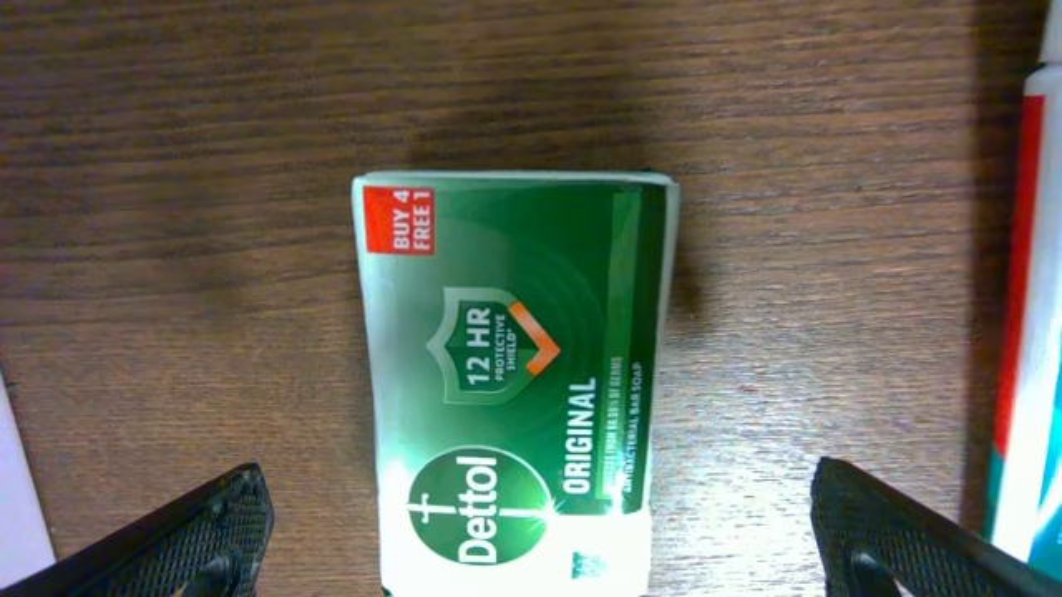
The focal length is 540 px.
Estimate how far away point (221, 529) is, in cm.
8.1
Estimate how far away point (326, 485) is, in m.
0.135
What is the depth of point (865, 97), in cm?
11.0
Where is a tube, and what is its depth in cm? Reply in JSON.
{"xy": [1027, 299], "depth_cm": 10.5}
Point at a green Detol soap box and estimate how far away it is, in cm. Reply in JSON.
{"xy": [510, 380], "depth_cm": 9.5}
